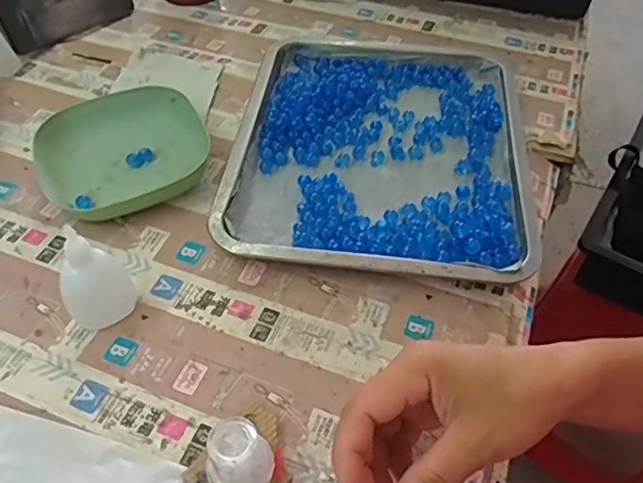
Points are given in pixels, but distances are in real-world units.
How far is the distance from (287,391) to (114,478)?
11.7 centimetres

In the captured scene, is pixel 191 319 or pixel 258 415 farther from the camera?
pixel 191 319

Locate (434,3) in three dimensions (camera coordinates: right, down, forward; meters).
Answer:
(0.152, -0.319, 0.740)

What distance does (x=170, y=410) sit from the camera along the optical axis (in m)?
0.366

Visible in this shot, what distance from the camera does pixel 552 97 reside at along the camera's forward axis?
1.936 feet

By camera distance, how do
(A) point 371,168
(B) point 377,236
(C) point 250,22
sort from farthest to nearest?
(C) point 250,22 > (A) point 371,168 > (B) point 377,236

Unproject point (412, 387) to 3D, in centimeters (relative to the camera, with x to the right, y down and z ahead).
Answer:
(4.6, 7.4, 28.0)

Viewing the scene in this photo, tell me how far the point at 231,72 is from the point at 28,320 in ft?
1.098

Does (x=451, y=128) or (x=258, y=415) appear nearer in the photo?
(x=258, y=415)

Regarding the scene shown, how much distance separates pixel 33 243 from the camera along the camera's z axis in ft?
1.496

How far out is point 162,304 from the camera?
1.373 feet

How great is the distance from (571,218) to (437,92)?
101.8 cm

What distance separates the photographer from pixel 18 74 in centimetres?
59.7

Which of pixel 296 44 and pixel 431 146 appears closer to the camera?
pixel 431 146

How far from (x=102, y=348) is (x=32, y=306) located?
0.230 feet

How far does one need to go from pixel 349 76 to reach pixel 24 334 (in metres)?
0.383

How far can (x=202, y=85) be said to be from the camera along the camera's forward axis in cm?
58.7

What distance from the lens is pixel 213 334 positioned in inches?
15.85

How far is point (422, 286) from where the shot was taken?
43.0 centimetres

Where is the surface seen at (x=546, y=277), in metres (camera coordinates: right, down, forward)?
(0.532, 0.085, 1.306)

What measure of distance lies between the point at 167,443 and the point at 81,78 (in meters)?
0.420

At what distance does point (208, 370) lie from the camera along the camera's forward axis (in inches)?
15.09

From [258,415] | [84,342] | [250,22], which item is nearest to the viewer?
[258,415]
